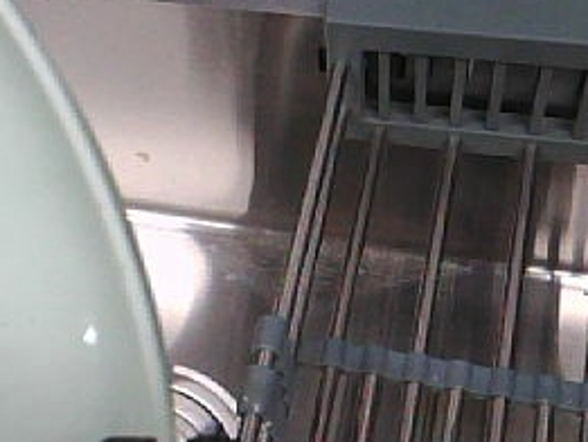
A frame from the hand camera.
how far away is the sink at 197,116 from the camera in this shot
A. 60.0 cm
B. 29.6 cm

A.

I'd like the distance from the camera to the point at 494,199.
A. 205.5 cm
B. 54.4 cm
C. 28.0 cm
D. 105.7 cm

B.

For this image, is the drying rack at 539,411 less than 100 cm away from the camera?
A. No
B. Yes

B.

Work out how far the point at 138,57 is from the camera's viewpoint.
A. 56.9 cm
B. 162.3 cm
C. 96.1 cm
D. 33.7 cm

A.

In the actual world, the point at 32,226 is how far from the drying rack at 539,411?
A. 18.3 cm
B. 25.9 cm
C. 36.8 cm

C.

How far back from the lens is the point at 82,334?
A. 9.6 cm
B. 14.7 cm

B.

